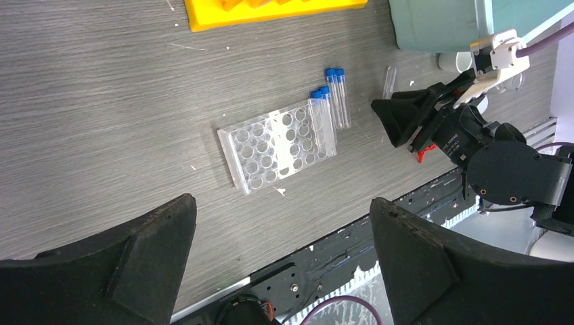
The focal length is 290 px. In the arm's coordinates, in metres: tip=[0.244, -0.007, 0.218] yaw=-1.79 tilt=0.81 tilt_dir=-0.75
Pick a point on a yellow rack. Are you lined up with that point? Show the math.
Yellow rack: at (212, 13)
Where the gripper would land if lowered straight down: (197, 147)
Gap right in the picture ~ 0.018 m
Gap up in the picture ~ 0.137 m
Picture right, in the arm's axes = (cos(yaw), sin(yaw)) = (cos(-1.79), sin(-1.79)) = (-0.217, -0.976)
Picture up, in the arm's axes = (-sin(yaw), cos(yaw)) = (0.976, -0.217)
Move = gap right * picture right + gap up * picture up = 0.018 * (-0.217, -0.976) + 0.137 * (0.976, -0.217) = (0.130, -0.047) m
Target = tip + move = (0.244, -0.007) + (0.130, -0.047) = (0.374, -0.054) m
Length of the move = sqrt(0.130**2 + (-0.047)**2) = 0.138 m
Lined up (within 0.02 m)? 0.138 >= 0.02, so no
